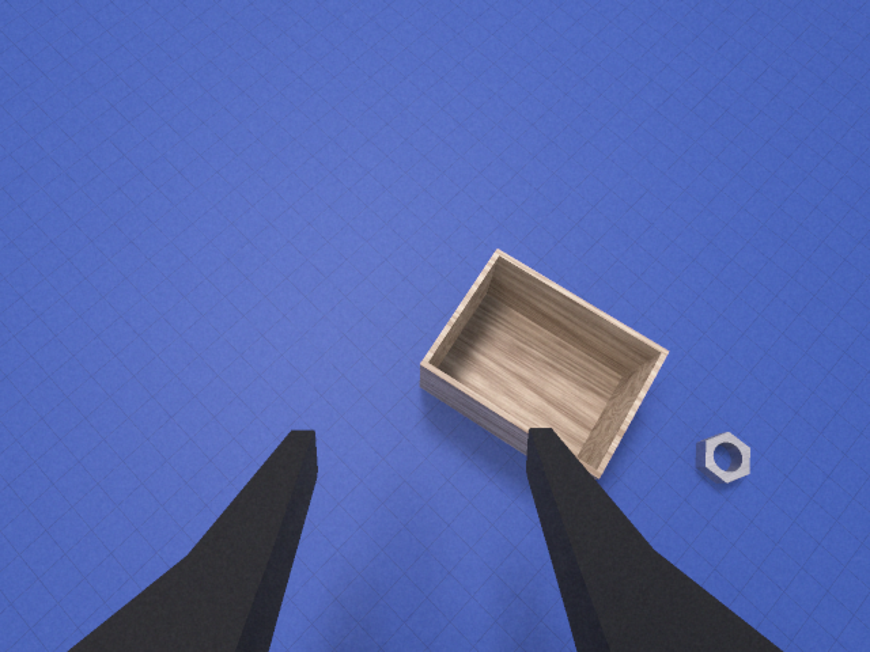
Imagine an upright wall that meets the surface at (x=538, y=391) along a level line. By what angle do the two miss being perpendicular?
About 0 deg.
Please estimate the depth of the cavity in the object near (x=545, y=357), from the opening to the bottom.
About 1.5 inches.
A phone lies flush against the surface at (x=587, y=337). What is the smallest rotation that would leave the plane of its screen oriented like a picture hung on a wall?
About 0 deg.
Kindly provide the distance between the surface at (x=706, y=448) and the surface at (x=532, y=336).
About 2.9 inches.
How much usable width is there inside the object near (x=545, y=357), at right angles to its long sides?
About 1.7 inches.
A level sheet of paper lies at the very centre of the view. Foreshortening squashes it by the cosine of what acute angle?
About 16 deg.
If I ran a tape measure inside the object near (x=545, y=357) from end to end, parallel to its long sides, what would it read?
About 2.4 inches.
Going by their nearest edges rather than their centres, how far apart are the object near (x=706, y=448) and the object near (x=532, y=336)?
About 1.3 inches.
